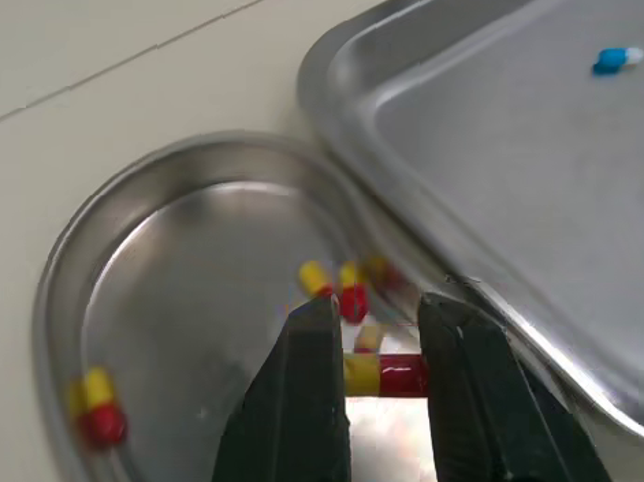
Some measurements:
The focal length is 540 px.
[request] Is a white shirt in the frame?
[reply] No.
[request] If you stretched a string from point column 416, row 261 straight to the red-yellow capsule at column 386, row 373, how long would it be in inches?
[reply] 3.2 inches or so.
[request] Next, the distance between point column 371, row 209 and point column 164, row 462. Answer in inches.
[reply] About 4.0 inches apart.
